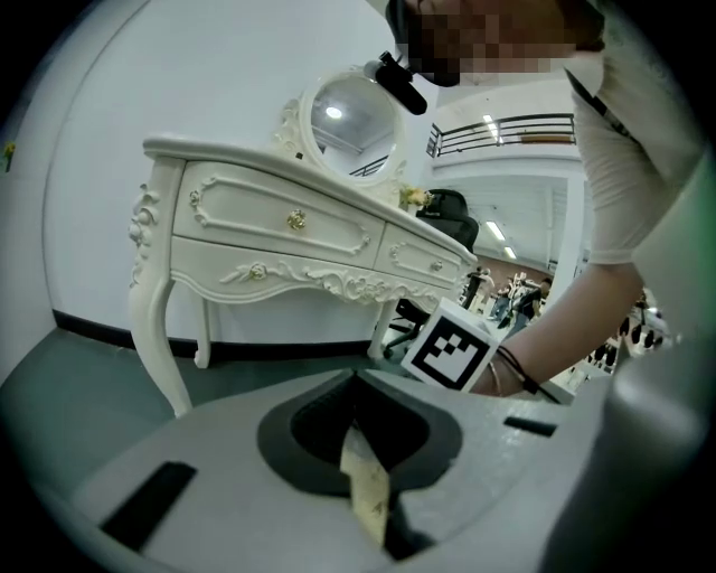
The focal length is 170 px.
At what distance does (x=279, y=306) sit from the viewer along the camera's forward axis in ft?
2.401

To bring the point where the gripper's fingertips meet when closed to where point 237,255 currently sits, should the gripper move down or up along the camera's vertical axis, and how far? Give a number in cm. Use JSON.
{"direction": "up", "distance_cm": 9.9}

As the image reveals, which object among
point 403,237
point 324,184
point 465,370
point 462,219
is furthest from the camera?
point 462,219

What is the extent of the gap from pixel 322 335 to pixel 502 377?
33.92 inches

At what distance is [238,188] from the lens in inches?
7.78

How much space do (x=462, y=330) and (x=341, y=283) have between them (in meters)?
0.268

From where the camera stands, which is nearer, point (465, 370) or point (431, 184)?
point (465, 370)

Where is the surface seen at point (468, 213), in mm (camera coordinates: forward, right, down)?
(835, 654, -421)

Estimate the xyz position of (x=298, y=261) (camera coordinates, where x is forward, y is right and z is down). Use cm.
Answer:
(29.5, -10.6, -4.3)

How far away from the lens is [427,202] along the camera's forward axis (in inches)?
32.28

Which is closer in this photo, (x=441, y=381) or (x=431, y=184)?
(x=441, y=381)

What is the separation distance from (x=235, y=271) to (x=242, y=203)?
10.6 cm

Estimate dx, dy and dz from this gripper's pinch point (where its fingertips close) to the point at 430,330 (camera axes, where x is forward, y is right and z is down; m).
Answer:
(0.029, 0.057, -0.013)

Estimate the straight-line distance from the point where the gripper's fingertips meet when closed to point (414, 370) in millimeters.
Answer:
56

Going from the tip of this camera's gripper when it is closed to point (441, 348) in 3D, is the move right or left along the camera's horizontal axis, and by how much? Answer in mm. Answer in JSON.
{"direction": "right", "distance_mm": 65}

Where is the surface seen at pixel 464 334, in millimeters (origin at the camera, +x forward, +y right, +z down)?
(126, 93, 42)

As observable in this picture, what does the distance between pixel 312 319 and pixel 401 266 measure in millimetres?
576

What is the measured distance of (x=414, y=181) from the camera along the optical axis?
33.04 inches

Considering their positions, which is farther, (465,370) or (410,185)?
(410,185)

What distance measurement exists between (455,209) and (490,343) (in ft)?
3.268

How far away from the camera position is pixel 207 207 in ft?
0.605

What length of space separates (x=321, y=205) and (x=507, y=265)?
6.180m

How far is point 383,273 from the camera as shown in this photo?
42.0 centimetres

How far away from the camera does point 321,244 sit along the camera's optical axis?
30.9 centimetres

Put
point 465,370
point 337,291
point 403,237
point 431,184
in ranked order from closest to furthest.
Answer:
point 465,370 → point 337,291 → point 403,237 → point 431,184

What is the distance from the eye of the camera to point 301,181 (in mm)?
241

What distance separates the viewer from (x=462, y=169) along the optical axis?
7.507ft
